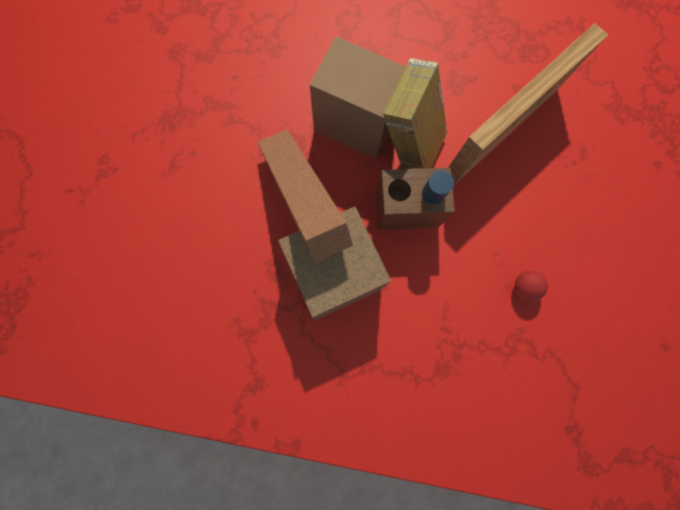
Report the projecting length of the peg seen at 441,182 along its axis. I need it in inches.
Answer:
1.5
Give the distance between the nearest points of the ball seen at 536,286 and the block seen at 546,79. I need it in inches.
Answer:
5.9
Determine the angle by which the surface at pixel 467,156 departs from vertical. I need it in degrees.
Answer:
0
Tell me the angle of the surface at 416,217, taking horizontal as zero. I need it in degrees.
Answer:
89
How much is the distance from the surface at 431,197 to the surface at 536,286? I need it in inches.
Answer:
7.1
